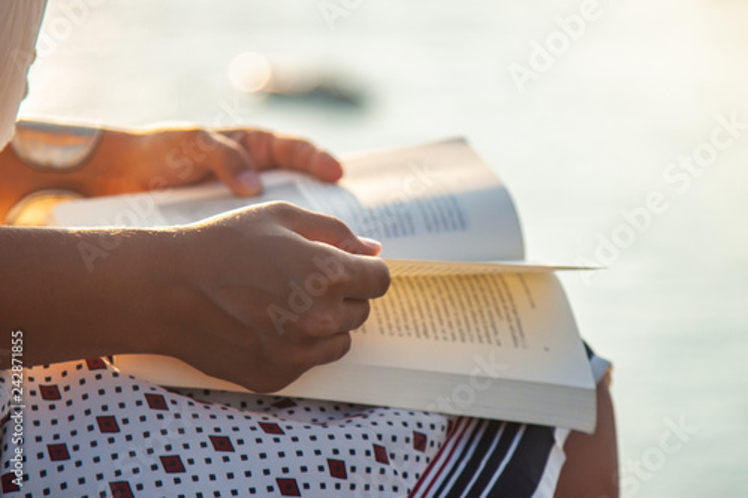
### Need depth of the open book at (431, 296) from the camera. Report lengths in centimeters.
The distance from the camera to the open book at (431, 296) is 57.5 cm.

